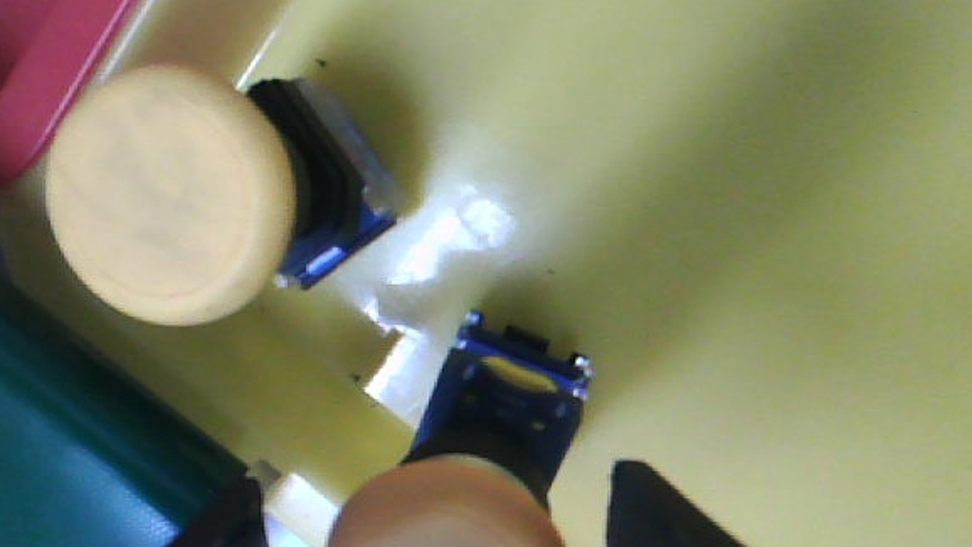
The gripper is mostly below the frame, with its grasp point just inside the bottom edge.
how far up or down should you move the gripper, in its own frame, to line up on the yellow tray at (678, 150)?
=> It's 0.040 metres up.
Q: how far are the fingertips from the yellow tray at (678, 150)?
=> 0.105 metres away.
